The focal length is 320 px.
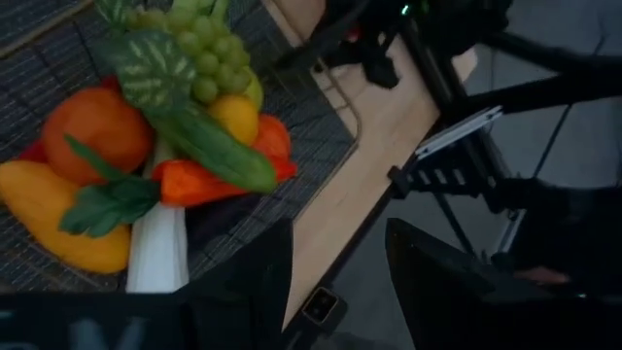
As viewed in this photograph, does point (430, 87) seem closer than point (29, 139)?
No

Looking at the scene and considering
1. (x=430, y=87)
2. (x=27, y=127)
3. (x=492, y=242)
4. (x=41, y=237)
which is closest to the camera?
(x=41, y=237)

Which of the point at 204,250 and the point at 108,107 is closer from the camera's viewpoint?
the point at 108,107

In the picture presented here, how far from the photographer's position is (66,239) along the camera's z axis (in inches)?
9.33

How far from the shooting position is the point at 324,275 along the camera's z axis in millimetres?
466

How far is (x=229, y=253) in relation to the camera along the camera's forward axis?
0.38m

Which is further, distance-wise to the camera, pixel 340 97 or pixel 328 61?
pixel 340 97

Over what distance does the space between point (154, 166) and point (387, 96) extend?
39.8 centimetres

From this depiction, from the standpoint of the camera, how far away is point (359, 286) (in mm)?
504

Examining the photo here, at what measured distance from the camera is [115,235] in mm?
262

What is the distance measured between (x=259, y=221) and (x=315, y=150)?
0.421 ft

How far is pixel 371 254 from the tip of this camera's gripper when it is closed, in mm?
431

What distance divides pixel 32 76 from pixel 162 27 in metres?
0.16

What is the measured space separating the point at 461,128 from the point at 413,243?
53.3cm

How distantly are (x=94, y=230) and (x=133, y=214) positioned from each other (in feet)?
0.10

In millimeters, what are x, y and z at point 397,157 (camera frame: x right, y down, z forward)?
(149, -37, 551)

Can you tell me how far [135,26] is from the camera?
203mm

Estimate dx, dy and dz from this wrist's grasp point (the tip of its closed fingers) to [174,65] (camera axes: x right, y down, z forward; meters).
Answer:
(-0.098, -0.090, 0.088)

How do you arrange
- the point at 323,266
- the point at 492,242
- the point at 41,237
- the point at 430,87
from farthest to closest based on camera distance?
the point at 492,242, the point at 430,87, the point at 323,266, the point at 41,237

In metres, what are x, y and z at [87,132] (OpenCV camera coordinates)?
(-0.162, -0.033, 0.224)

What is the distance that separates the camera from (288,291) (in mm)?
93

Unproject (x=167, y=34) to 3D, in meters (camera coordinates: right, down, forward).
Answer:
(-0.093, -0.091, 0.198)

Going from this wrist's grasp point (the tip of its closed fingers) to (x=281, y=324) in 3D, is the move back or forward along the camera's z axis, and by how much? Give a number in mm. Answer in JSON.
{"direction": "back", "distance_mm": 25}

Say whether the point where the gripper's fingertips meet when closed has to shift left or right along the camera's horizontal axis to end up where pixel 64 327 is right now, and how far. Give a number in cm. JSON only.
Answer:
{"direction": "left", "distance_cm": 3.8}

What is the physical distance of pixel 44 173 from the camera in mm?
229

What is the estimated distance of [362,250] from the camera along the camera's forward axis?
50.7 cm

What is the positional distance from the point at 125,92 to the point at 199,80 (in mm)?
65
